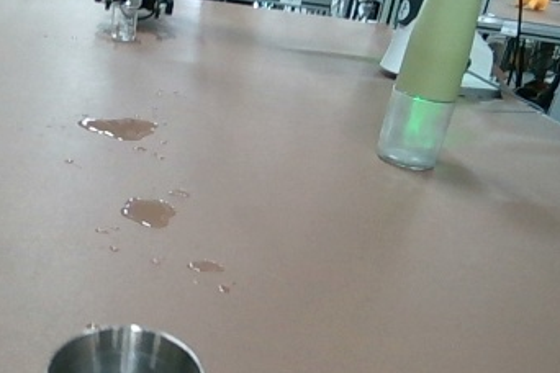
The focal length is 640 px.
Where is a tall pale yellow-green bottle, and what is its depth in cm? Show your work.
Position in the image: (434, 64)
Edges: (406, 49), (466, 68)
Apparent size = sqrt((466 - 406)**2 + (68 - 49)**2) = 63 px
True size ~ 6.8 cm
Distance from the camera = focal length * true size / apparent size = 640 * 6.8 / 63 = 69.1 cm
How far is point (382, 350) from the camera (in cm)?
41.8
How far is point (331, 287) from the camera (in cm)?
48.0
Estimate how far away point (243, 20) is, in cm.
153.8
